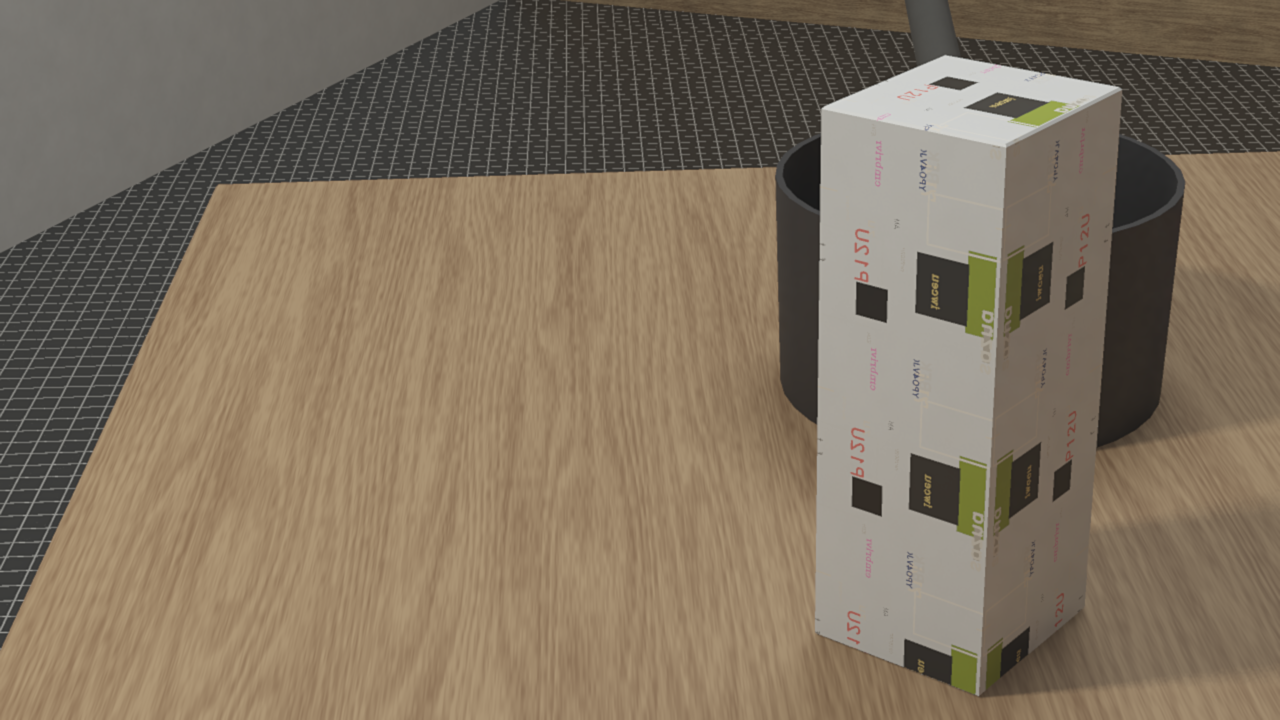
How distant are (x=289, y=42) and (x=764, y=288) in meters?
3.276

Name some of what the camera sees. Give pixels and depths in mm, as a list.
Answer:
- box [960,362]: 655 mm

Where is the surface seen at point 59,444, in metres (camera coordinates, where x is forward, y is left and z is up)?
(2.813, 0.773, -0.113)

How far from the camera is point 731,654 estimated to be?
724 millimetres

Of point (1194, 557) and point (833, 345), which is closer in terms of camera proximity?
point (833, 345)

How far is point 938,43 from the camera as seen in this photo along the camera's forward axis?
1025 mm

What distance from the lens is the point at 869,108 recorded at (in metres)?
0.654

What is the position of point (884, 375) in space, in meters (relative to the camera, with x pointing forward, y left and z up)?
(0.676, -0.078, -0.005)

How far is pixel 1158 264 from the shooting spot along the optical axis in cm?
84.9

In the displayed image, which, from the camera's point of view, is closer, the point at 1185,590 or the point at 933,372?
the point at 933,372

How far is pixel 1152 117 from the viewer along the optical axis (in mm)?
4005

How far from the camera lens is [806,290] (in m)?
0.868

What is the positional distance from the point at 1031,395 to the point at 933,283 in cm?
5.3

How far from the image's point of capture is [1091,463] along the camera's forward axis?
0.720 metres

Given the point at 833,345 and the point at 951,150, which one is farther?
the point at 833,345

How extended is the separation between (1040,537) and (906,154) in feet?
0.477

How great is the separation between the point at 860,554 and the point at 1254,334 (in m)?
0.337

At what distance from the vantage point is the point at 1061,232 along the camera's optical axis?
2.166 feet
